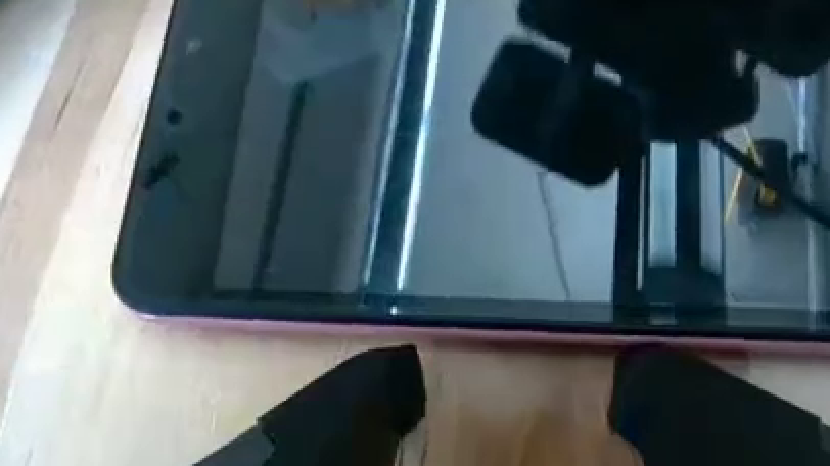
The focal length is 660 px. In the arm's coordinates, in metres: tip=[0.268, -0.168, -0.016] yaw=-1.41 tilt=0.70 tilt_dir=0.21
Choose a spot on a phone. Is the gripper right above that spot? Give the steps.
Phone: pixel (597, 152)
Where the gripper would land: (516, 367)
Error right in the image: about 0.014 m
Error up in the image: about 0.032 m
Image right, in the arm's axes = (cos(yaw), sin(yaw)) = (cos(-1.41), sin(-1.41)) = (0.160, -0.987)
Image up, in the arm's axes = (-sin(yaw), cos(yaw)) = (0.987, 0.160)
Move = error right * image right + error up * image up = 0.014 * (0.160, -0.987) + 0.032 * (0.987, 0.160) = (0.034, -0.009) m
New position = tip + move = (0.268, -0.168) + (0.034, -0.009) = (0.302, -0.177) m
Distance to move = sqrt(0.034^2 + (-0.009)^2) = 0.035 m
Lined up (within 0.02 m)? 0.035 >= 0.02, so no
